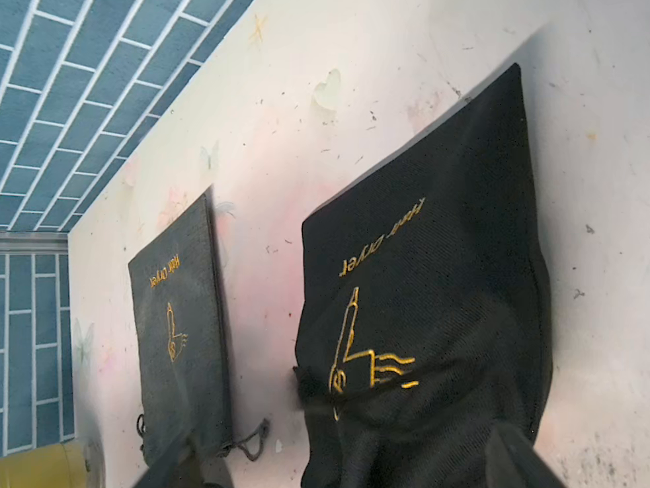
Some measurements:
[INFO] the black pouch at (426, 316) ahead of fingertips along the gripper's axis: 4.3 inches
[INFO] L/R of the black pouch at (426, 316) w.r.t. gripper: Right
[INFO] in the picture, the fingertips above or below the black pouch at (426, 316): Below
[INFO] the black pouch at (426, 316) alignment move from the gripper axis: 1.8 inches right; 2.5 inches down
